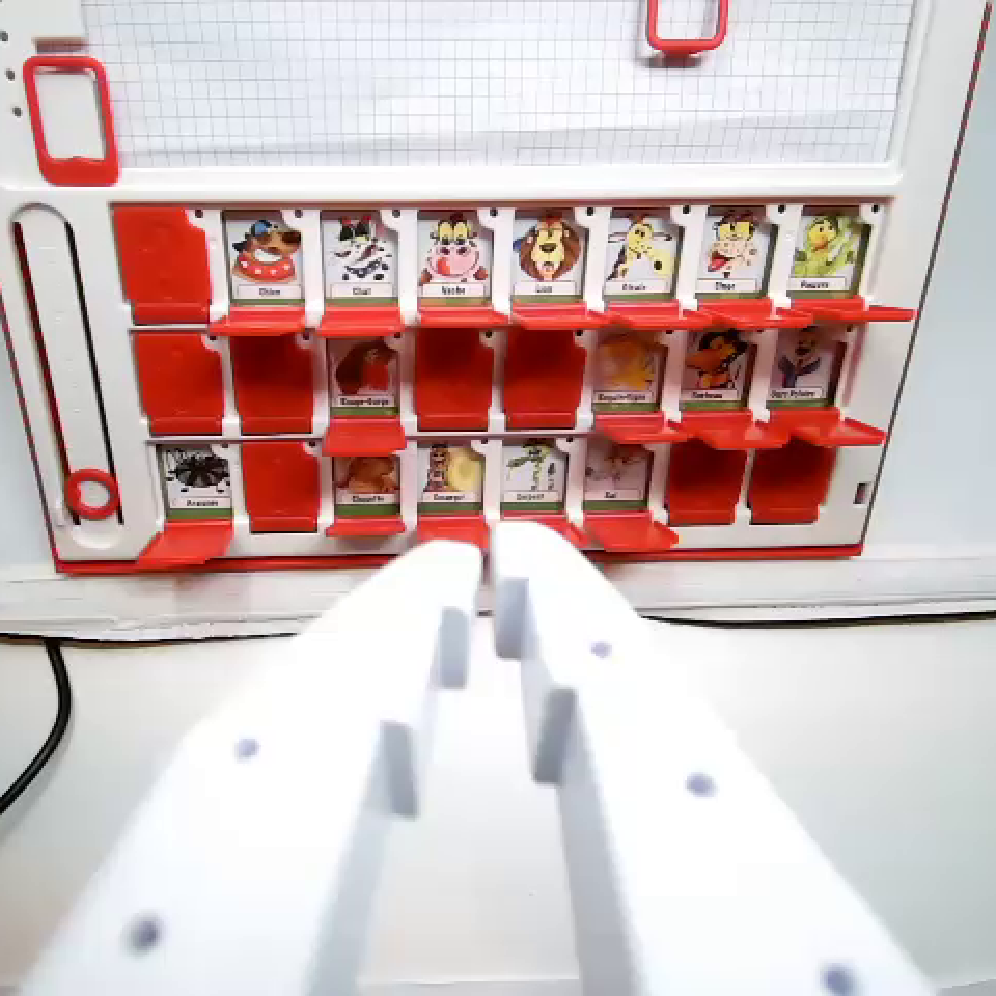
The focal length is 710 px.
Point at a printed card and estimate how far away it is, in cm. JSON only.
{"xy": [264, 243], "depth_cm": 24.4}
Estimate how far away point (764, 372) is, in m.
0.265
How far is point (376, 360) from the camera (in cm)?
26.1
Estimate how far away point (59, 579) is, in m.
0.284
